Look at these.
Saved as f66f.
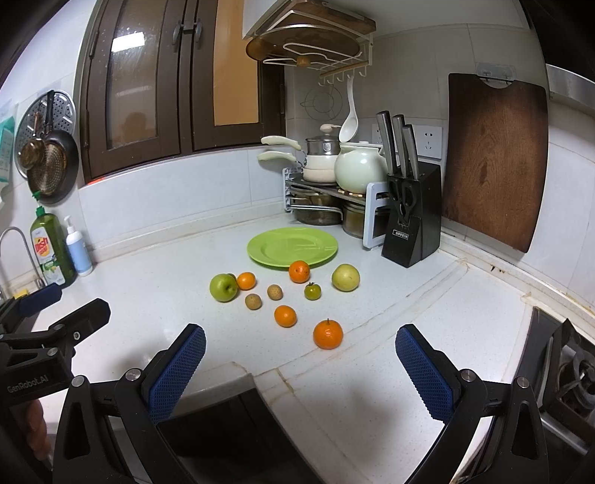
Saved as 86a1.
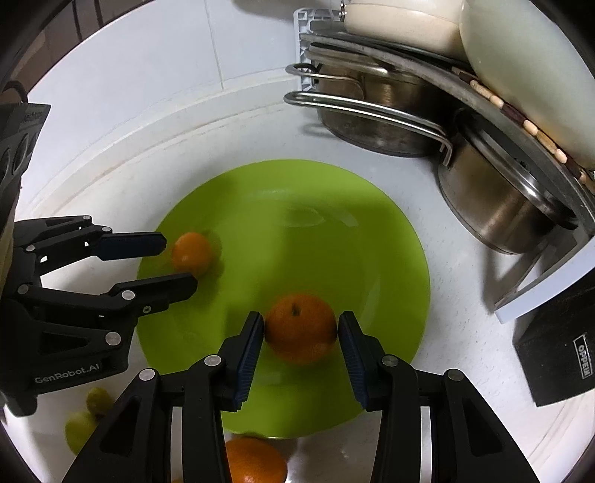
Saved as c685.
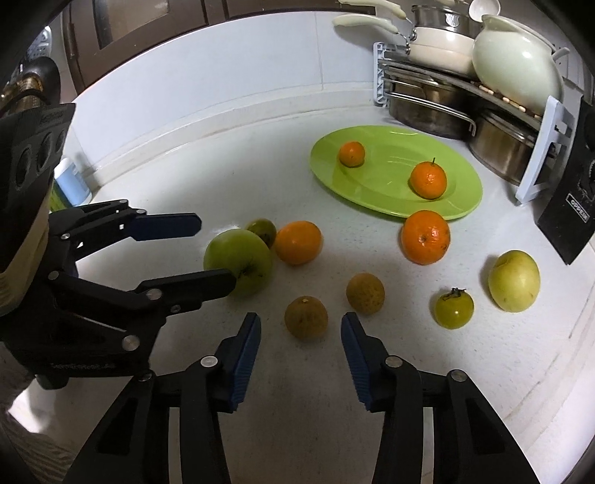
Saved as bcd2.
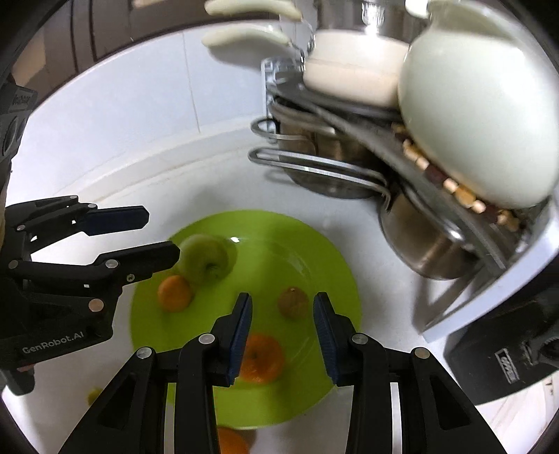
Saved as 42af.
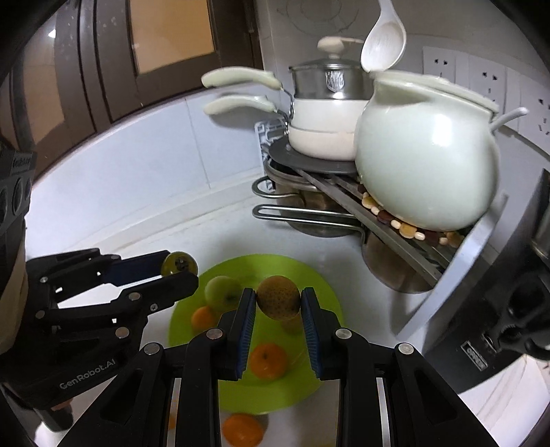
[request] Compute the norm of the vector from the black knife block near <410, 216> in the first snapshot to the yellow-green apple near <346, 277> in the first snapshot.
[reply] 20.7 cm
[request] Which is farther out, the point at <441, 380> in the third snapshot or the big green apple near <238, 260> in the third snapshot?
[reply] It's the big green apple near <238, 260> in the third snapshot.
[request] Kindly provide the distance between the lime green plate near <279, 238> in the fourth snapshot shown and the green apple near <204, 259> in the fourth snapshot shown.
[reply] Straight line: 8.6 cm.
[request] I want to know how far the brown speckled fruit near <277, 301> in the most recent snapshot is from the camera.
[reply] That's 11.5 cm.
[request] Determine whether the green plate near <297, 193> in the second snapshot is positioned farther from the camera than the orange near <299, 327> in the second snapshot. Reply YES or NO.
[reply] YES.
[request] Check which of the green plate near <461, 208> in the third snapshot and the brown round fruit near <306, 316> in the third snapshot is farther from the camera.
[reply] The green plate is farther.
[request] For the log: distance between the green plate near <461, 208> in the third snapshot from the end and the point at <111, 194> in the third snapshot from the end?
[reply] About 58.6 cm, straight-line.
